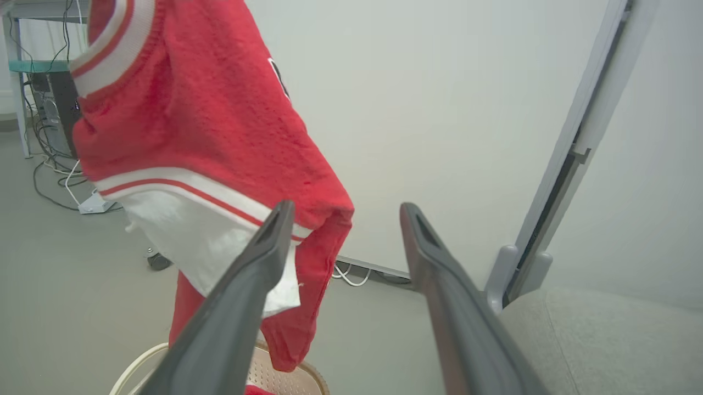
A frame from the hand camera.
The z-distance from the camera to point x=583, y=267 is 25 inches.
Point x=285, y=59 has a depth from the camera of 25 inches.
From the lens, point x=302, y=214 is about 6 inches away.
